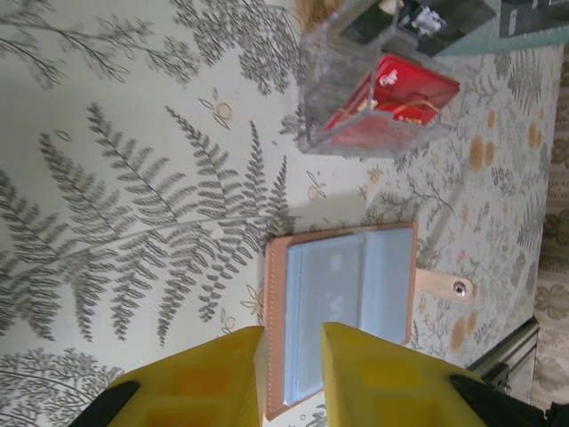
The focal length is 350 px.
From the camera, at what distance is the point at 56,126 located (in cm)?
11.9

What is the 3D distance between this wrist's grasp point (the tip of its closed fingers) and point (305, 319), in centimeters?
11.0

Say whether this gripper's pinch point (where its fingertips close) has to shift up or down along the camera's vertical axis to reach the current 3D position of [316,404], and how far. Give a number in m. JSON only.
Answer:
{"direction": "down", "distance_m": 0.093}

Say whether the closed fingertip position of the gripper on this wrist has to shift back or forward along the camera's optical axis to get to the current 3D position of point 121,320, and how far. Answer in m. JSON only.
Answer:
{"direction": "forward", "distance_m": 0.047}

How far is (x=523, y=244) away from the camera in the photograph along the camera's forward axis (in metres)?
0.54

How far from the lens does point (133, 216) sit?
0.14 metres

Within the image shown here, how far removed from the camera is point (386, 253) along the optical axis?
251 mm

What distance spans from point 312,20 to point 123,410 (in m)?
0.20

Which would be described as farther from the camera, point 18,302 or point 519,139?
point 519,139

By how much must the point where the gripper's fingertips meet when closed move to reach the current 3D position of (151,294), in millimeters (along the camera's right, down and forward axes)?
(-60, 0, 55)

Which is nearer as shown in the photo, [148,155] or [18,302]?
[18,302]

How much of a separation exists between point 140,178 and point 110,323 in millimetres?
59

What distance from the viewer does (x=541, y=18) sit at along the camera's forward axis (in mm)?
176

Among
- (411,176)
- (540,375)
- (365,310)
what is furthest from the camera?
(540,375)

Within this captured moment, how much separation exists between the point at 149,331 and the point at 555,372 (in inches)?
31.34

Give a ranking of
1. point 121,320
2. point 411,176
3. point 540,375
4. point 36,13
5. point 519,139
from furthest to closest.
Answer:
point 540,375 → point 519,139 → point 411,176 → point 121,320 → point 36,13

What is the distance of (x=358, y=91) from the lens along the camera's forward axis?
0.17 m

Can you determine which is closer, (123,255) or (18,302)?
(18,302)

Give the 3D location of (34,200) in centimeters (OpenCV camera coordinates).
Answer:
(-8.7, -0.5, 11.7)

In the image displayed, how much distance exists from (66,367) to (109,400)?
9.2 cm

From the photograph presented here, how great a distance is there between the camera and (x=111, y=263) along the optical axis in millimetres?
136

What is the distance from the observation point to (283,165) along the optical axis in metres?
0.19

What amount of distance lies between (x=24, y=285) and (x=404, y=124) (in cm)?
19.6

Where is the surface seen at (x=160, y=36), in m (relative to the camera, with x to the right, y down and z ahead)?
(-0.052, -0.072, 0.140)

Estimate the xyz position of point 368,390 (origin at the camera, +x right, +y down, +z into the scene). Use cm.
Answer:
(1.4, 3.1, 6.0)

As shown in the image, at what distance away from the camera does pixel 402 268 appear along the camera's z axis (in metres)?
0.27

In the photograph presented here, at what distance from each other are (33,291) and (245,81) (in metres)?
0.12
